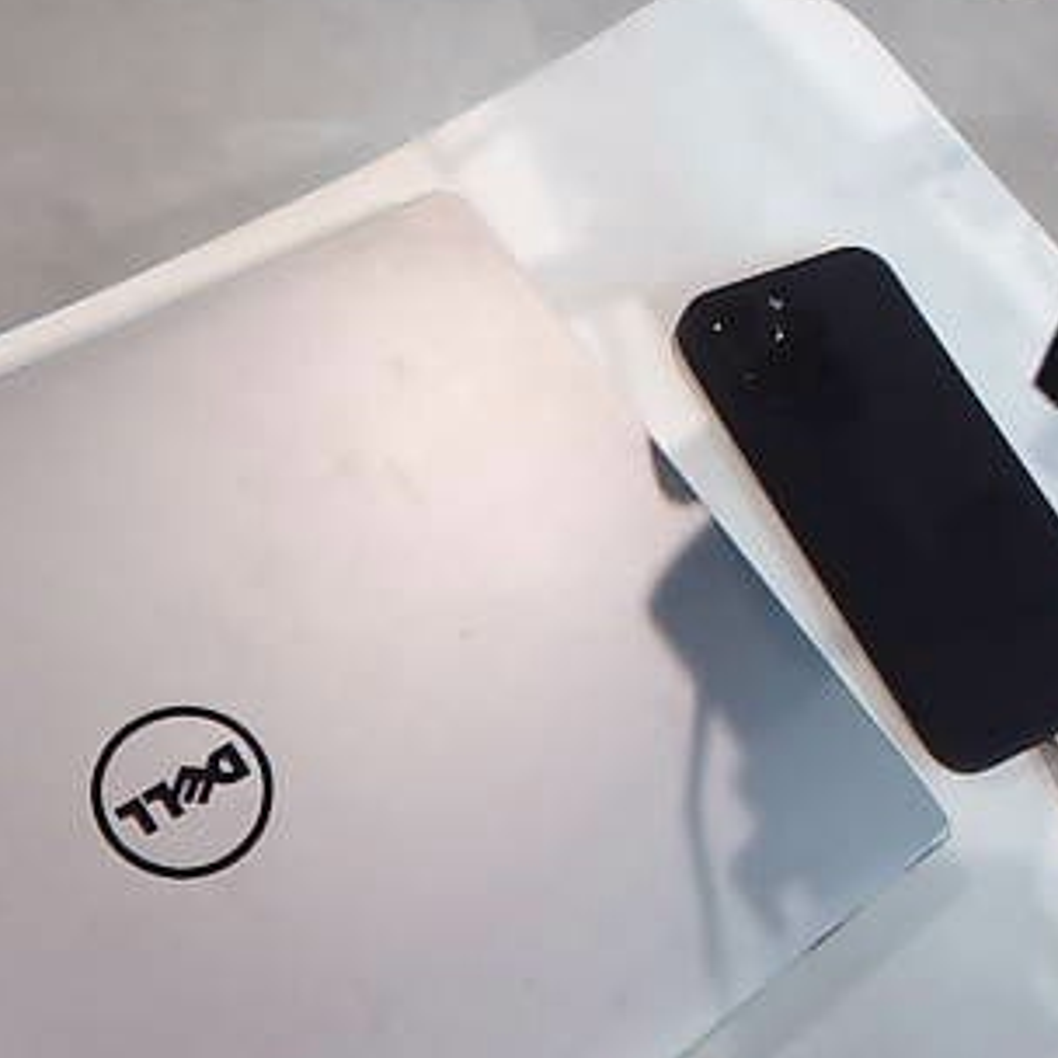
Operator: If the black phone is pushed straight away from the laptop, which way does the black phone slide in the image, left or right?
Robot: right
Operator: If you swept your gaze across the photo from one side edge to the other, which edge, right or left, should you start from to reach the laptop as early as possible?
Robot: left
